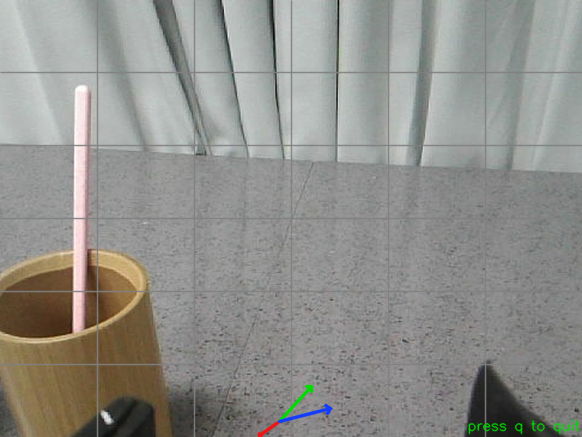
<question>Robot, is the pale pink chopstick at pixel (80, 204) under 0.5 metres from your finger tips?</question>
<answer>yep</answer>
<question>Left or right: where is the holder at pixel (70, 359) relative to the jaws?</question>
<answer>left</answer>
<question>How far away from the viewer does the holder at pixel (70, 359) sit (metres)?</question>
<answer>approximately 0.274 metres</answer>
